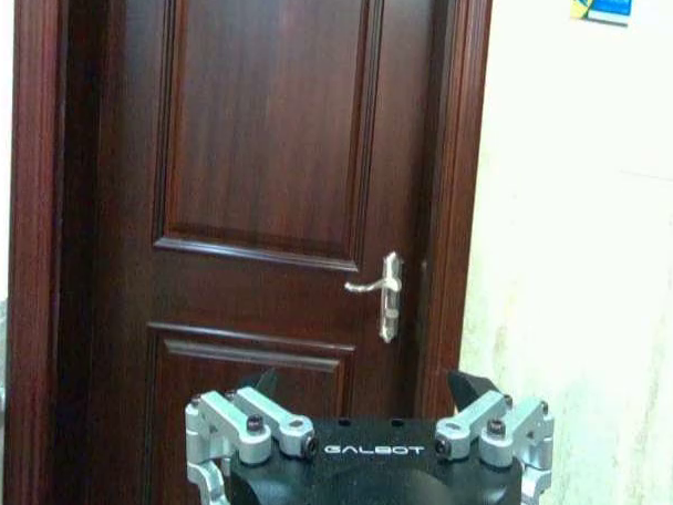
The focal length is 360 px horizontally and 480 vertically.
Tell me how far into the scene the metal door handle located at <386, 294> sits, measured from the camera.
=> 30 inches.
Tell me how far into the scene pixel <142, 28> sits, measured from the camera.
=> 29 inches.
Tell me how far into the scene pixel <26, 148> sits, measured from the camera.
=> 25 inches.
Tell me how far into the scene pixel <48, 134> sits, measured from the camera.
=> 25 inches.
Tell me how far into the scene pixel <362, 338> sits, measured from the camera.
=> 30 inches.
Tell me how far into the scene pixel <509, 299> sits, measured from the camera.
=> 27 inches.
